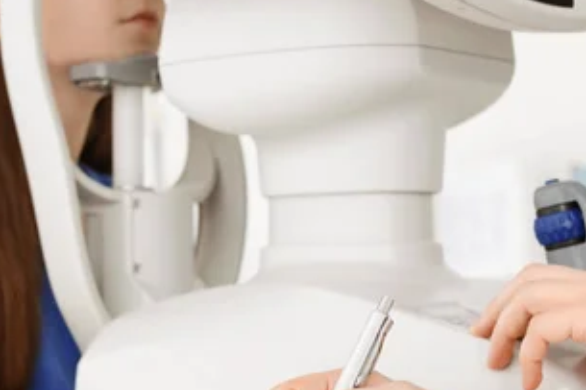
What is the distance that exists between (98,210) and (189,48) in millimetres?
224

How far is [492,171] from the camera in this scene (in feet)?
9.34

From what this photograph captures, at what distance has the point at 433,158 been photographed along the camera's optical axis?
0.90m

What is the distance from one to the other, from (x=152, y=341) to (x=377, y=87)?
0.22 metres

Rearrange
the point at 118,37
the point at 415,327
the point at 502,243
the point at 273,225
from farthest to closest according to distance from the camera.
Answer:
the point at 502,243, the point at 118,37, the point at 273,225, the point at 415,327

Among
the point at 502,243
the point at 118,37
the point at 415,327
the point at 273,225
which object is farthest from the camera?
the point at 502,243

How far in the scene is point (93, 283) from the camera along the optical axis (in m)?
1.00

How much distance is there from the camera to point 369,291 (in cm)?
82

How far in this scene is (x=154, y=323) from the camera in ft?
2.82

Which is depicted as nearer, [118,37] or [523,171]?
[118,37]

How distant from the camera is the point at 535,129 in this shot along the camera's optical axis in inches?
117

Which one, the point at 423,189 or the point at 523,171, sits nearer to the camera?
the point at 423,189

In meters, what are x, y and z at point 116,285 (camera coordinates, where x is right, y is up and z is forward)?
(-0.14, -0.07, 1.05)

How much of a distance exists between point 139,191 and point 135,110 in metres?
0.07

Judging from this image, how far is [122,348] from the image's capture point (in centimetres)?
86

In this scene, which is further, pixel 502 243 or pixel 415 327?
pixel 502 243

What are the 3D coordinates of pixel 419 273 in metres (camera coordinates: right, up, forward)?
(0.08, -0.05, 0.87)

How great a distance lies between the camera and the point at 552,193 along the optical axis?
0.80m

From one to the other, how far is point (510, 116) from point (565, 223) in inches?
87.4

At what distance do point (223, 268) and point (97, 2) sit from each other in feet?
0.88

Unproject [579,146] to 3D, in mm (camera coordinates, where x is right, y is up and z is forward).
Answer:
(631, 105, 2932)

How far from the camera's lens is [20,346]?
1.08 m

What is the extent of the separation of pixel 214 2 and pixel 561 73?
7.14 ft
